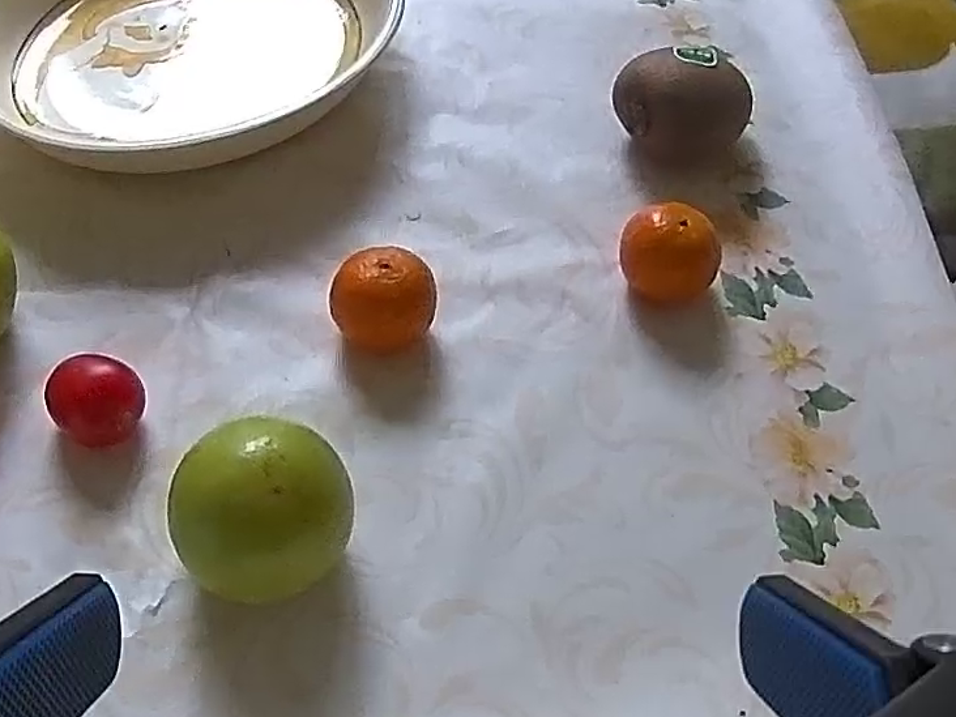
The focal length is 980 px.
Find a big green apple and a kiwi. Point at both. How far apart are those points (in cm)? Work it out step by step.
Big green apple: pixel (260, 507), depth ≈ 25.3 cm
Kiwi: pixel (679, 103), depth ≈ 36.7 cm
Gap across the image ≈ 20.0 cm
Depth gap = 36.7 − 25.3 = 11.4 cm
Distance = √(gap across the image² + depth gap²) = √(20.0² + 11.4²) = 23.0 cm
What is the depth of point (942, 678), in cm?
7.9
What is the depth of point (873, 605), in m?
0.28
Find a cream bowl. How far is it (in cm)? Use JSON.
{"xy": [180, 29], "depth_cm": 42.8}
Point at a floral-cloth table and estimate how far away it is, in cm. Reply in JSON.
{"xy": [541, 698], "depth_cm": 26.4}
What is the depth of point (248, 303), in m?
0.34
